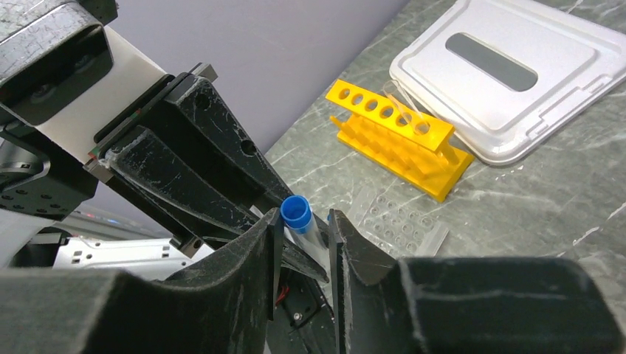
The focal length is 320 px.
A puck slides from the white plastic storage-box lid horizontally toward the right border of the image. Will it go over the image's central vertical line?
No

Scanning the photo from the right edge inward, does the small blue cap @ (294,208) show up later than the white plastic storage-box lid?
Yes

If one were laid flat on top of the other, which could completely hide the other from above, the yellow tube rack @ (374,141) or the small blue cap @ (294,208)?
The yellow tube rack

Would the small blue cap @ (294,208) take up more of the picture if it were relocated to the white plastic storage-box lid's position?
No

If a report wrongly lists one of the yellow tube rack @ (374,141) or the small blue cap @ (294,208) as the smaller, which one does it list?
The yellow tube rack

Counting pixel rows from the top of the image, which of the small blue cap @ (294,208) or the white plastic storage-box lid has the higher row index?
The small blue cap

